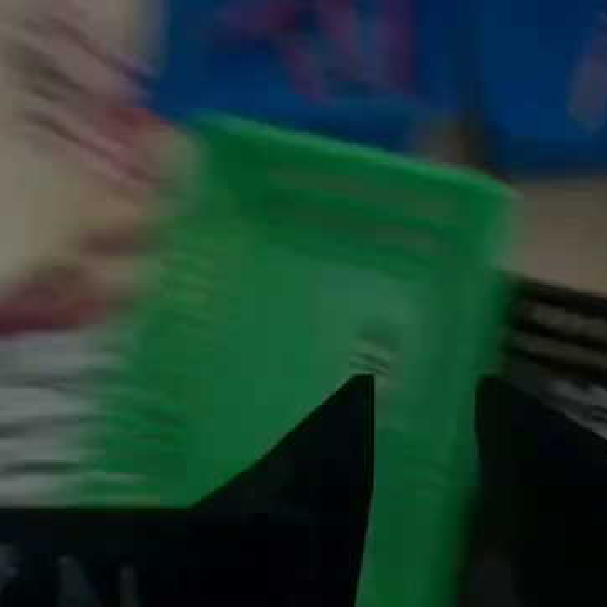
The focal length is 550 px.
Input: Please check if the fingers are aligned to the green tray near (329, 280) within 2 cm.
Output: No
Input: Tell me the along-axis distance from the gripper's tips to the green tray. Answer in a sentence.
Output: Depth-wise, along the approach, the green tray lies in front of the fingers by 12.5 cm.
